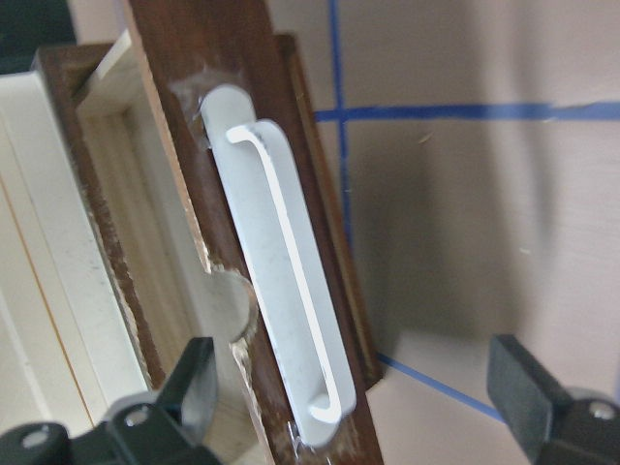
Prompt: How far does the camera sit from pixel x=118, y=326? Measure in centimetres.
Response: 29.9 centimetres.

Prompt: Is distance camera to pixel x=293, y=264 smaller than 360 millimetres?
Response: Yes.

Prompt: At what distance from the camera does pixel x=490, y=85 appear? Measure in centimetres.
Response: 27.4 centimetres.

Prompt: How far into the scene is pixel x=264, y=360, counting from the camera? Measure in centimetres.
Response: 22.7 centimetres.

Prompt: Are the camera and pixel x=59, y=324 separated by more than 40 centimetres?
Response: No.

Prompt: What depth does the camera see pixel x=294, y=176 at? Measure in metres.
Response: 0.208 metres.

